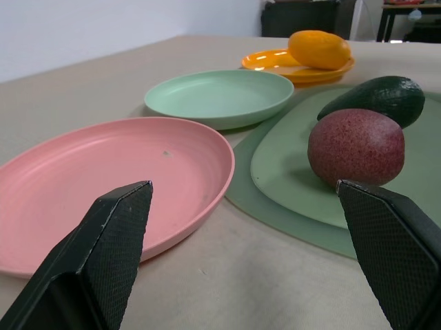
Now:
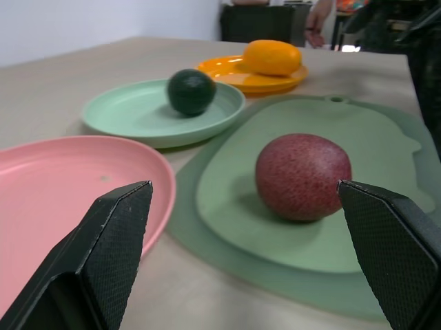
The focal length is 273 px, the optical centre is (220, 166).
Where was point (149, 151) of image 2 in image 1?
[208, 130]
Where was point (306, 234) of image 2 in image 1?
hidden
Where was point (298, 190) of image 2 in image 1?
[352, 158]
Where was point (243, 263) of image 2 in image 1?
[299, 223]
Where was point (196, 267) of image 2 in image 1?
[255, 225]
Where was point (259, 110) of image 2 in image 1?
[306, 97]
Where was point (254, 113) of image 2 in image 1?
[302, 100]
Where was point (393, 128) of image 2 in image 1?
out of view
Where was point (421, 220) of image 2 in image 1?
on the gripper
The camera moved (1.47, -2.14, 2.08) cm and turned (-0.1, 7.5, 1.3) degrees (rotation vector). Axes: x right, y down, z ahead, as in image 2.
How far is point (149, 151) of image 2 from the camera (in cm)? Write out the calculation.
Match in image 1: (208, 130)
Lens distortion: small
Without the rotation = (208, 130) rotated by (0.1, -7.5, -1.3) degrees = (171, 130)
Parallax in x = 171 − 149 = 22 px
Pixels from centre = 171 − 220 = -49 px
Depth = (focal length × move right − pixels from centre × move ahead) ÷ parallax = (273 × 1.47 − (-49) × 2.08) ÷ 22 = (401.31 − (-101.92)) ÷ 22 = 503.23 ÷ 22 = 22.9 cm
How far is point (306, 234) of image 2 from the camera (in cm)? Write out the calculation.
Match in image 1: hidden, so can't triangulate
Depth ≈ 17.1 cm
